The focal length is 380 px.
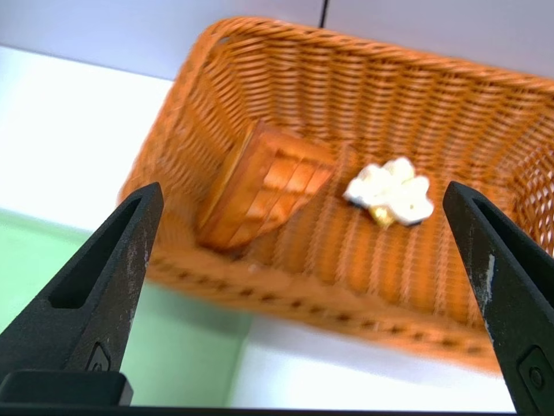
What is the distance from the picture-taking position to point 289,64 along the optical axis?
11.16 inches

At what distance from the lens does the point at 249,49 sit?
10.93 inches

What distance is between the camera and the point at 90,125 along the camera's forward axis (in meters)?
0.33

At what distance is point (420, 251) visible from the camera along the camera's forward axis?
28.6cm

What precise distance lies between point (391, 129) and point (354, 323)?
0.582 feet

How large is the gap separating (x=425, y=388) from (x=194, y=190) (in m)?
0.21

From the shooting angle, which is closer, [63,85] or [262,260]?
[262,260]

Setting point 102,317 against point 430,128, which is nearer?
point 102,317

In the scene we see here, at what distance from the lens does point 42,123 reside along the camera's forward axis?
13.01 inches

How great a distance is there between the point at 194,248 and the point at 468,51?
233 millimetres

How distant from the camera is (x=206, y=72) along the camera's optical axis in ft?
0.85

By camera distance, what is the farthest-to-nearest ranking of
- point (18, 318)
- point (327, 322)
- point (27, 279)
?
point (27, 279) > point (327, 322) > point (18, 318)

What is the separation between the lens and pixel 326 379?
0.25 meters

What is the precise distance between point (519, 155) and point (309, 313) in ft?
0.71

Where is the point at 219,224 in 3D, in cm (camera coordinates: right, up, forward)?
(-3.9, -1.1, 25.0)

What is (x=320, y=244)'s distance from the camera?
28.6 centimetres

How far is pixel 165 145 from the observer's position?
227mm

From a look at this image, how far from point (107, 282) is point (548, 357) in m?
0.09

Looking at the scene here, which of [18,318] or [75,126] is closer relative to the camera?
[18,318]

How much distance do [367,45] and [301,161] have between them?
0.10 m

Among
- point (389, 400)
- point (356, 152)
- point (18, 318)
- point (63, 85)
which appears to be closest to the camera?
point (18, 318)

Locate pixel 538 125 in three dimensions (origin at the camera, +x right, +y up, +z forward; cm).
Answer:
(18.6, 5.9, 26.8)

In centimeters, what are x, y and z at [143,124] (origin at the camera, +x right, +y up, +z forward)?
(-12.1, 7.5, 33.5)
